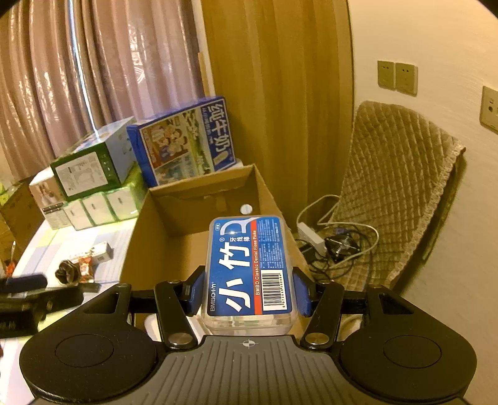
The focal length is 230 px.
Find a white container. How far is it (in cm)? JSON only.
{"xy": [249, 297], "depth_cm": 11.3}
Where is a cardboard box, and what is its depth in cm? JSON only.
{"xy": [185, 142], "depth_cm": 58.2}
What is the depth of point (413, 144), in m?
0.466
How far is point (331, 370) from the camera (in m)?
0.045
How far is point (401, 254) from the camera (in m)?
0.551
